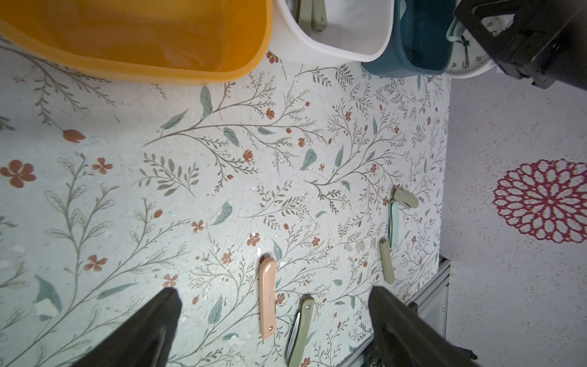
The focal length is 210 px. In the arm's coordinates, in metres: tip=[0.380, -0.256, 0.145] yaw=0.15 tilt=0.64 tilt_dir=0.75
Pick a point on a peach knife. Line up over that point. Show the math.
Peach knife: pixel (267, 301)
Going straight down, the gripper lands at: (208, 219)
Offset right in the image ≈ 0.067 m
Offset up in the image ≈ -0.111 m
Image right, in the arm's axes = (cos(yaw), sin(yaw)) = (cos(0.15), sin(0.15)) = (0.989, 0.149)
Image up, in the arm's axes = (-sin(yaw), cos(yaw)) = (-0.149, 0.989)
Move = offset right × image right + offset up × image up = 0.067 × (0.989, 0.149) + (-0.111) × (-0.149, 0.989) = (0.083, -0.100) m
Goal = tip + move = (0.380, -0.256) + (0.083, -0.100) = (0.463, -0.356) m
Length of the move = √(0.083² + (-0.100)²) = 0.130 m
Lined up to begin with (within 0.02 m)? 0.130 ≥ 0.02, so no
